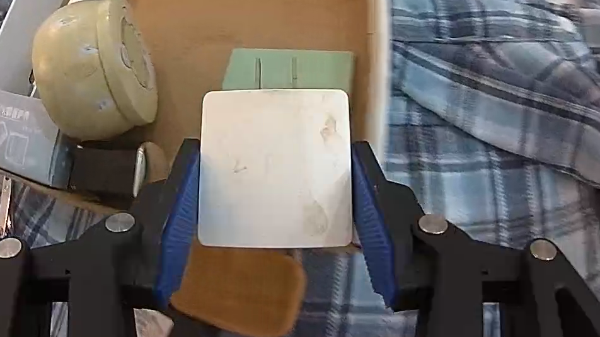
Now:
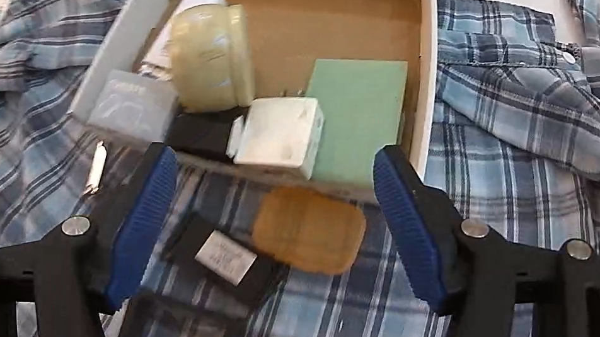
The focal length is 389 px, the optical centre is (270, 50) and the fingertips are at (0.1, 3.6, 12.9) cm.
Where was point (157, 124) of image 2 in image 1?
[43, 158]
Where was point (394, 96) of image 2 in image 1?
[337, 95]
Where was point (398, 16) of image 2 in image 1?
out of view
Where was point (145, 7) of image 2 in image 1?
[31, 6]
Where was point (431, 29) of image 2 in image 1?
out of view
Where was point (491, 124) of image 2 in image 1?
[469, 122]
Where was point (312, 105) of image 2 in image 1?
[231, 115]
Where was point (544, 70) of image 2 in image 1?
[537, 44]
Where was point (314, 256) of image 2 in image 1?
[247, 311]
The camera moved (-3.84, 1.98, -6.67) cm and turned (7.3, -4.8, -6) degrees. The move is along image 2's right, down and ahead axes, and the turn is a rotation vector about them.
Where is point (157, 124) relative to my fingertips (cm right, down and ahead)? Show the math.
Match in image 1: (43, 158)
Lens distortion: too large to triangulate
Estimated depth ≈ 24.6 cm
Right of the camera ≈ -7.5 cm
Down from the camera ≈ 4.9 cm
Offset = (right, down, depth) - fingertips = (-7.5, 4.9, 24.6) - (0.1, 3.6, 12.9) = (-7.6, 1.3, 11.7) cm
If I closed now, would that point be between the fingertips? no
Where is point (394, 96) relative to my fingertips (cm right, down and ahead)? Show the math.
Match in image 1: (337, 95)
Lens distortion: small
With the camera's turn undone = (337, 95) rotated by (-7.3, 4.8, 6) degrees = (365, 156)
Parallax in y = 156 - 96 = 60 px
Pixels from centre = 156 - 50 = 106 px
Depth = (focal length × move down - pixels from centre × move ahead) / parallax = (389 × 1.98 - 106 × (-6.67)) / 60 = (770.22 - (-707.02)) / 60 = 1477.24 / 60 = 24.6 cm
Right of the camera ≈ 8.2 cm
Down from the camera ≈ 3.1 cm
Offset = (right, down, depth) - fingertips = (8.2, 3.1, 24.6) - (0.1, 3.6, 12.9) = (8.1, -0.5, 11.7) cm
If I closed now, would that point be between the fingertips? no
